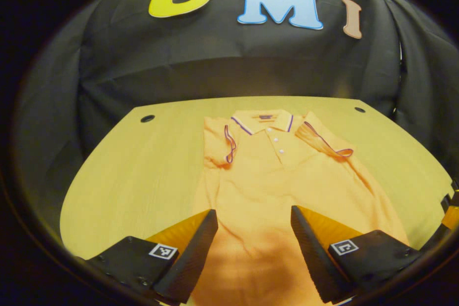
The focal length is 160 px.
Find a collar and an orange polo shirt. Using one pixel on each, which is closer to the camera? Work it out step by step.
Collar: pixel (248, 118), depth ~ 45.6 cm
Orange polo shirt: pixel (281, 165), depth ~ 30.3 cm
Comparison: 30.3 < 45.6
Answer: orange polo shirt
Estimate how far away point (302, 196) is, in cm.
23.9
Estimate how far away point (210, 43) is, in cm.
52.5
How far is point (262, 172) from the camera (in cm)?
28.8
